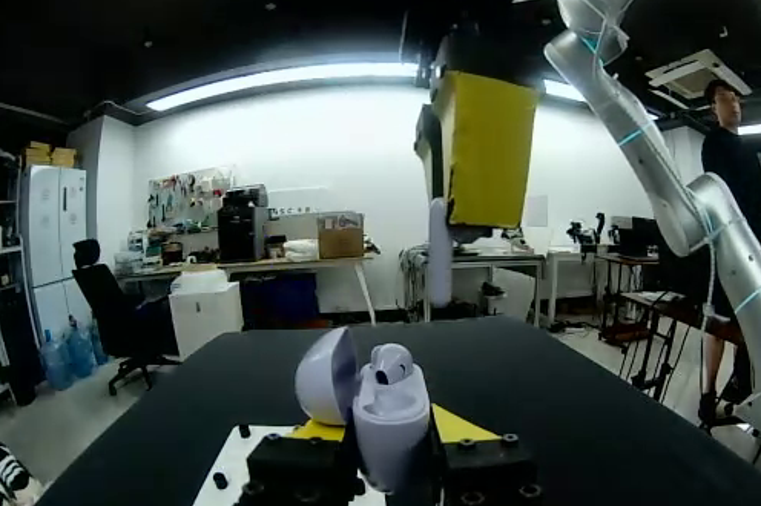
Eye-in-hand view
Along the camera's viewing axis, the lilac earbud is 4 in out.
